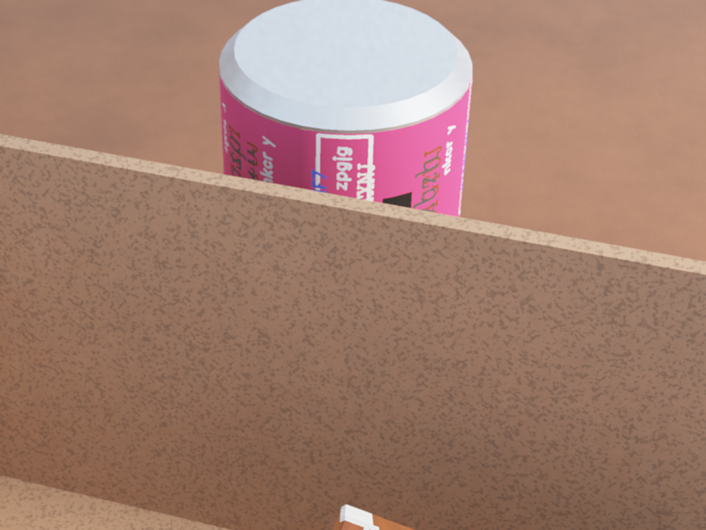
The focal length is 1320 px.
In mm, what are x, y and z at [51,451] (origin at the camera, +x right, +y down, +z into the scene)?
(-84, 52, 369)

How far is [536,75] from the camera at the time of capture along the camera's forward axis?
0.575 metres

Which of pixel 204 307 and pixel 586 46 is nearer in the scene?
pixel 204 307

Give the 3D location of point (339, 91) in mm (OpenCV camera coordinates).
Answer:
(-3, -43, 325)

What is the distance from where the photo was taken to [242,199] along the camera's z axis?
29.6 cm

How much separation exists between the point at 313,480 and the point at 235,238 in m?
0.078

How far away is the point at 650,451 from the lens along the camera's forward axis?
1.011 ft

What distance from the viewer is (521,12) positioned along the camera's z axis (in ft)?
2.037

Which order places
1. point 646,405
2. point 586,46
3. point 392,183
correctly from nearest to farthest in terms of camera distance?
point 646,405 → point 392,183 → point 586,46

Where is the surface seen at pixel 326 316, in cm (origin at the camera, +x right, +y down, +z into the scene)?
(-0.6, 1.2, 31.0)

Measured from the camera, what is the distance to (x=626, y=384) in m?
0.298

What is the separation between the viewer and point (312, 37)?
1.135ft

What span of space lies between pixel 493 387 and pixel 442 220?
4.6cm

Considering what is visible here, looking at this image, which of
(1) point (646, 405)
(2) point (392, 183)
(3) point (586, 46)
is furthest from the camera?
(3) point (586, 46)

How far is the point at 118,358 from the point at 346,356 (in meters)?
0.062

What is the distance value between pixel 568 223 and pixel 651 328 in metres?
0.206

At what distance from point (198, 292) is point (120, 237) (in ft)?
0.074

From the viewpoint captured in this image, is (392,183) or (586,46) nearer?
(392,183)

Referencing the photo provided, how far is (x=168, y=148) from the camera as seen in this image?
1.717 ft

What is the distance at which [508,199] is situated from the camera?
1.646 ft

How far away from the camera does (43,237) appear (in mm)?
320

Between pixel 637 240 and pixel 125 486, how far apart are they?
0.705ft
